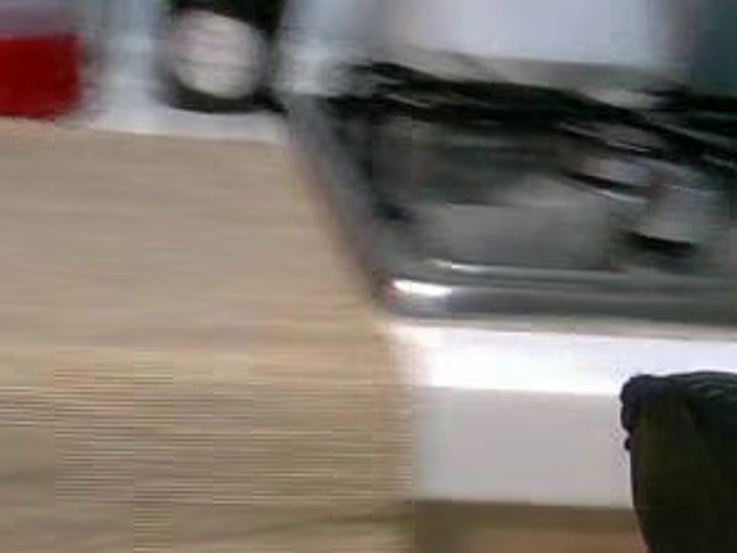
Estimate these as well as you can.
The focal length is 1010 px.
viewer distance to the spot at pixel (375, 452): 10.6 inches
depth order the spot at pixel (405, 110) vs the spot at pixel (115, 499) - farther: the spot at pixel (405, 110)
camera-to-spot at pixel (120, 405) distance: 10.1 inches
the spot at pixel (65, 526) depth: 10.2 inches
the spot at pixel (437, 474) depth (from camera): 11.1 inches
